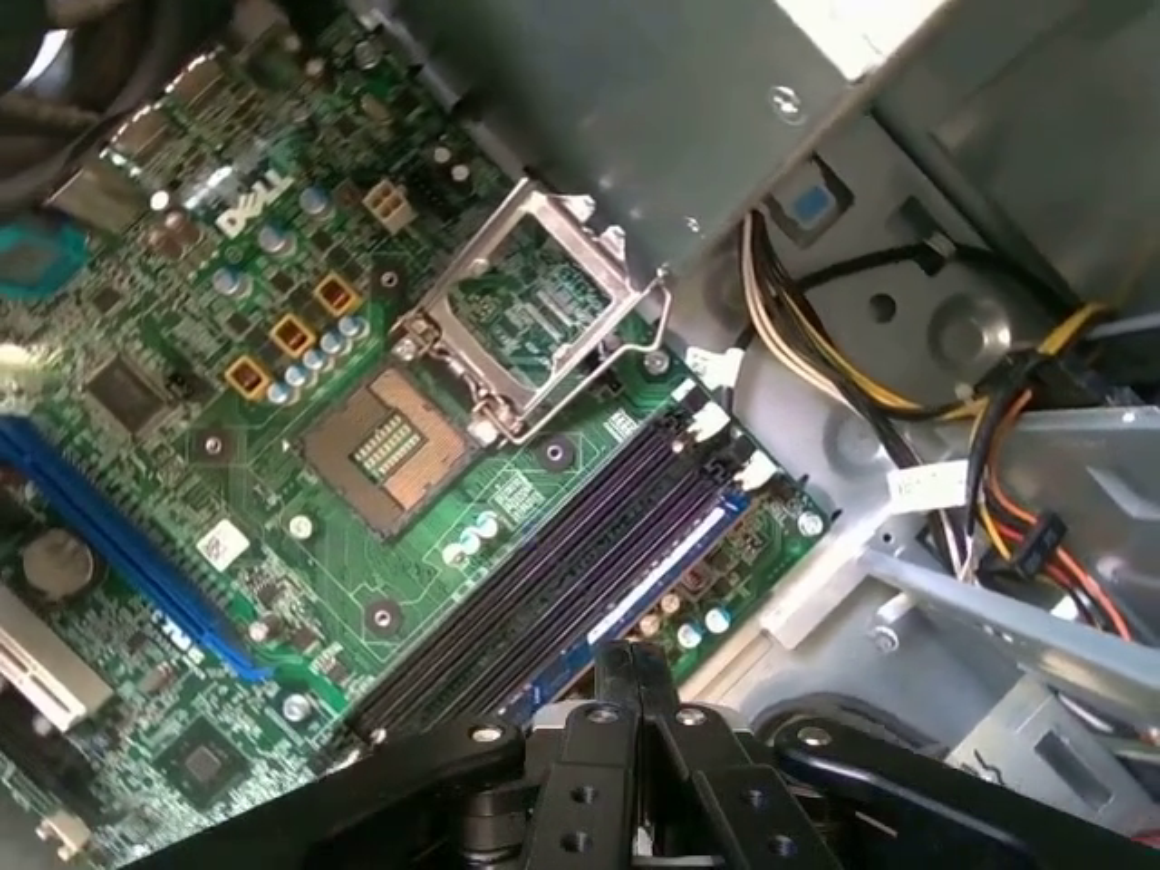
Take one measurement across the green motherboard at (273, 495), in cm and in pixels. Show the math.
Physical span ≈ 15.4 cm
Edge pixels: (62, 292), (420, 636)
Apparent span = √((420 − 62)² + (636 − 292)²) = 496 px
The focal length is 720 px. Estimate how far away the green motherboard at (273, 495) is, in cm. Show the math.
Depth = focal length × physical span / apparent span = 720 × 15.4 / 496 = 22.4 cm
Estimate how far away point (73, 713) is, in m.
0.21
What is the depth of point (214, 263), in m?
0.22
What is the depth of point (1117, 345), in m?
0.19
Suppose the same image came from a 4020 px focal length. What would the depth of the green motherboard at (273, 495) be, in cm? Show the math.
Depth = focal length × physical span / apparent span = 4020 × 15.4 / 496 = 124.8 cm
